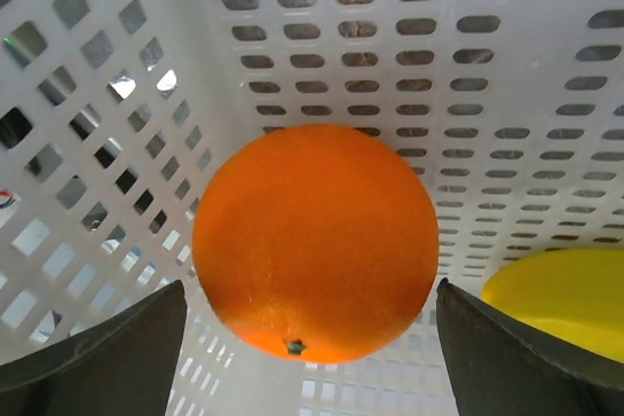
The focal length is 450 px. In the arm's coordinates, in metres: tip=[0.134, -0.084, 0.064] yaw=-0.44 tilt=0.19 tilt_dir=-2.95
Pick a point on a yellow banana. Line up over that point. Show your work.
Yellow banana: at (613, 303)
Where the gripper would land: (309, 295)
Offset right in the picture ≈ 0.112 m
Offset up in the picture ≈ -0.018 m
Picture right, in the arm's axes = (cos(yaw), sin(yaw)) = (cos(-0.44), sin(-0.44)) = (0.905, -0.426)
Picture up, in the arm's axes = (-sin(yaw), cos(yaw)) = (0.426, 0.905)
Move = offset right × picture right + offset up × picture up = 0.112 × (0.905, -0.426) + (-0.018) × (0.426, 0.905) = (0.094, -0.064) m
New position = tip + move = (0.134, -0.084) + (0.094, -0.064) = (0.228, -0.148) m
Length of the move = √(0.094² + (-0.064)²) = 0.114 m
Lined up before the move (within 0.02 m)? 0.114 ≥ 0.02, so no
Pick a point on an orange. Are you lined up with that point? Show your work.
Orange: at (315, 236)
Where the gripper would land: (309, 295)
Offset right in the picture ≈ 0.002 m
Offset up in the picture ≈ 0.029 m
Picture right, in the arm's axes = (cos(yaw), sin(yaw)) = (cos(-0.44), sin(-0.44)) = (0.905, -0.426)
Picture up, in the arm's axes = (-sin(yaw), cos(yaw)) = (0.426, 0.905)
Move = offset right × picture right + offset up × picture up = 0.002 × (0.905, -0.426) + 0.029 × (0.426, 0.905) = (0.014, 0.025) m
New position = tip + move = (0.134, -0.084) + (0.014, 0.025) = (0.148, -0.059) m
Length of the move = √(0.014² + 0.025²) = 0.029 m
Lined up (within 0.02 m)? 0.029 ≥ 0.02, so no
